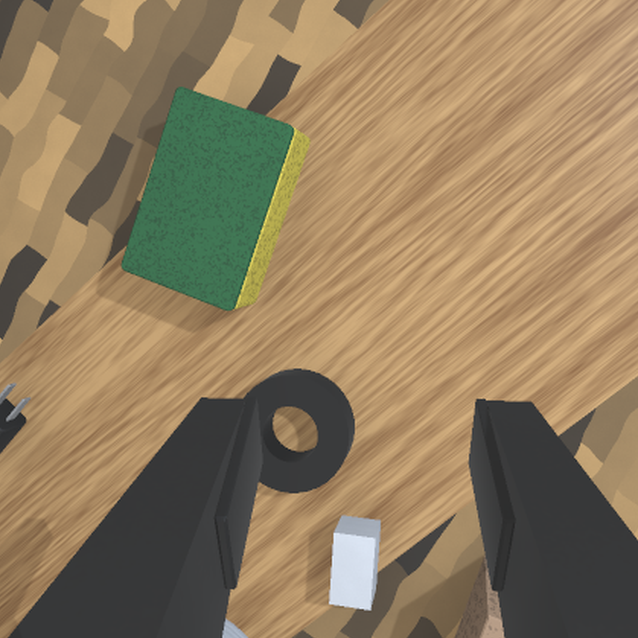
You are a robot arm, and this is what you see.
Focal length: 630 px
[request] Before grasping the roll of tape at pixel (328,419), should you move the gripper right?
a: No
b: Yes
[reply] a: No
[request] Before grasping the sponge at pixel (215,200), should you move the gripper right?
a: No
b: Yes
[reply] a: No
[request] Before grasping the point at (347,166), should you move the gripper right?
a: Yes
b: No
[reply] b: No
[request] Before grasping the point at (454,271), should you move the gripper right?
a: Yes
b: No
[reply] a: Yes
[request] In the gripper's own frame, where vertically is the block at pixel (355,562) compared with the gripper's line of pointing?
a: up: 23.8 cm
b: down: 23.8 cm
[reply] b: down: 23.8 cm
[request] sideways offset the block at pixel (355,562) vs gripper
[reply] left: 0.8 cm
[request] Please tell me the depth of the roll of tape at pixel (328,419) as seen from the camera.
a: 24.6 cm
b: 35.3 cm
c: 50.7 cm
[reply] b: 35.3 cm
